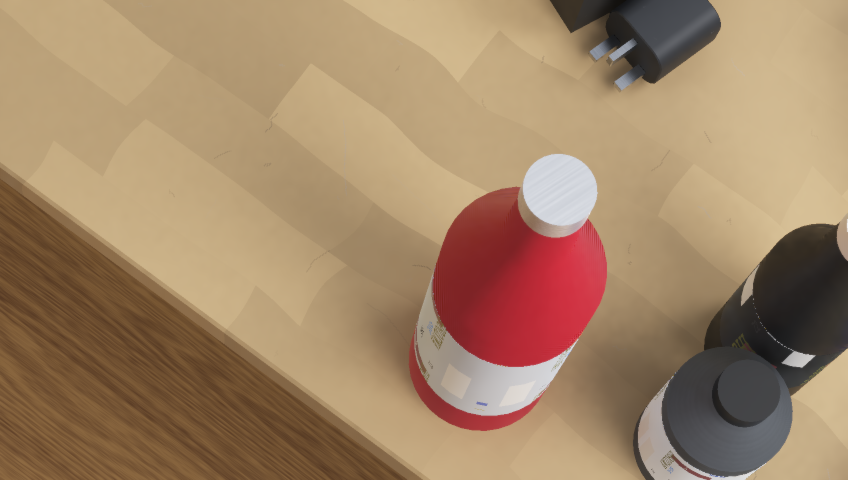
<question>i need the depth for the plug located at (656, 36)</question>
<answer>~116.9 centimetres</answer>
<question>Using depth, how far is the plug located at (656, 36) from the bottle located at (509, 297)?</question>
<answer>~28.4 centimetres</answer>
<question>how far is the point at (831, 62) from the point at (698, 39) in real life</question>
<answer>~8.9 centimetres</answer>
